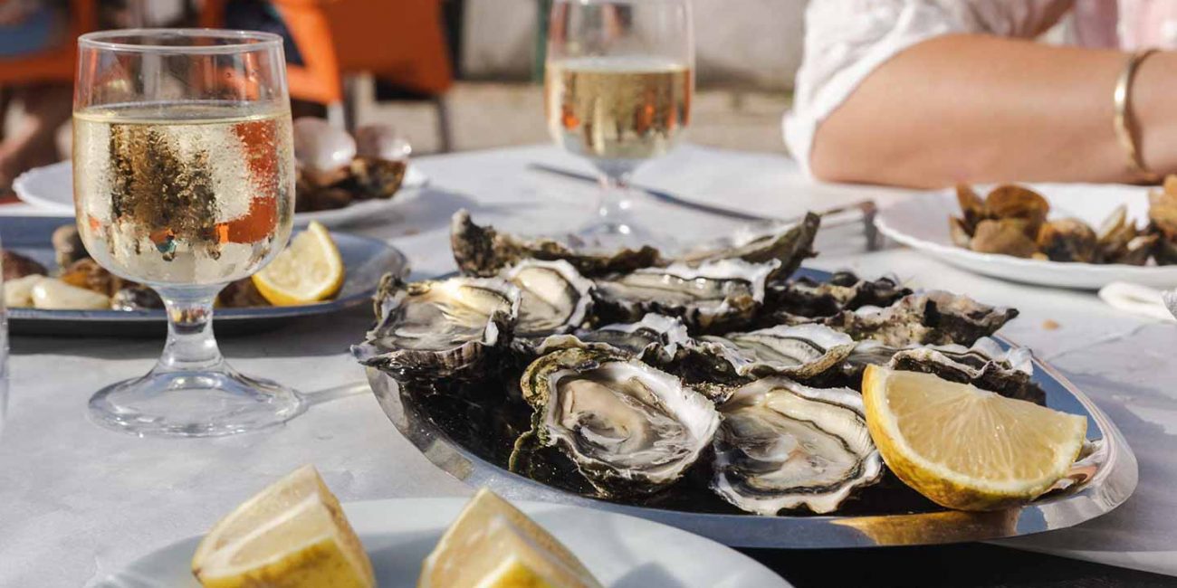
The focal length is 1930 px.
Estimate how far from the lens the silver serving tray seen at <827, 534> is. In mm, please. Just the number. 577
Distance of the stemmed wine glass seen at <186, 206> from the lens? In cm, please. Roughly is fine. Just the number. 72
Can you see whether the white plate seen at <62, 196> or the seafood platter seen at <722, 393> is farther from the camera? white plate
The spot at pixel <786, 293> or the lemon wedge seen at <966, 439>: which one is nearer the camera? lemon wedge seen at <966, 439>
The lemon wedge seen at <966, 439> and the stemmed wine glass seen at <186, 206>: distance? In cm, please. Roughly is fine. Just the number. 30
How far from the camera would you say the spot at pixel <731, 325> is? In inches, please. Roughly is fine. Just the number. 29
